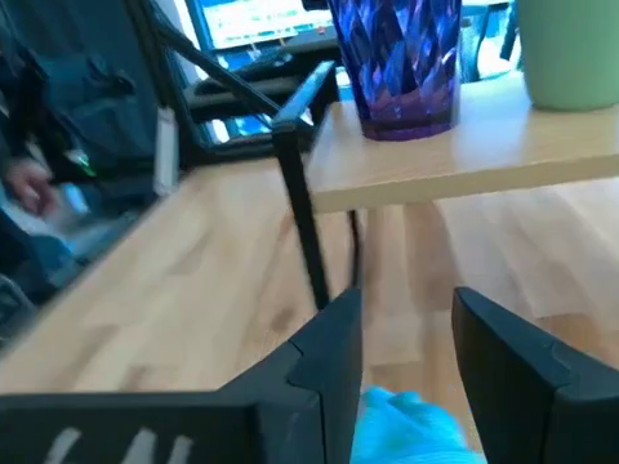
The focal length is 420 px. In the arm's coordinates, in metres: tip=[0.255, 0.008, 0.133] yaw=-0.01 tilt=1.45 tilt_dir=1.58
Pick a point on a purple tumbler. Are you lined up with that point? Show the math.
Purple tumbler: pixel (397, 34)
Going straight down, the gripper lands: below the image
Gap right in the image ≈ 0.010 m
Gap up in the image ≈ 0.151 m
Image right, in the arm's axes = (cos(yaw), sin(yaw)) = (cos(-0.01), sin(-0.01)) = (1.000, -0.010)
Image up, in the arm's axes = (-sin(yaw), cos(yaw)) = (0.010, 1.000)
Move = gap right · image right + gap up · image up = 0.010 · (1.000, -0.010) + 0.151 · (0.010, 1.000) = (0.012, 0.151) m
Target = tip + move = (0.255, 0.008) + (0.012, 0.151) = (0.267, 0.159) m
Length of the move = √(0.012² + 0.151²) = 0.151 m
Lined up (within 0.02 m)? 0.151 ≥ 0.02, so no
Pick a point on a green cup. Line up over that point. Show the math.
Green cup: pixel (580, 34)
Going straight down, the gripper lands: below the image
Gap right in the image ≈ 0.106 m
Gap up in the image ≈ 0.155 m
Image right, in the arm's axes = (cos(yaw), sin(yaw)) = (cos(-0.01), sin(-0.01)) = (1.000, -0.010)
Image up, in the arm's axes = (-sin(yaw), cos(yaw)) = (0.010, 1.000)
Move = gap right · image right + gap up · image up = 0.106 · (1.000, -0.010) + 0.155 · (0.010, 1.000) = (0.108, 0.154) m
Target = tip + move = (0.255, 0.008) + (0.108, 0.154) = (0.363, 0.162) m
Length of the move = √(0.108² + 0.154²) = 0.188 m
Lined up already (within 0.02 m)? 0.188 ≥ 0.02, so no
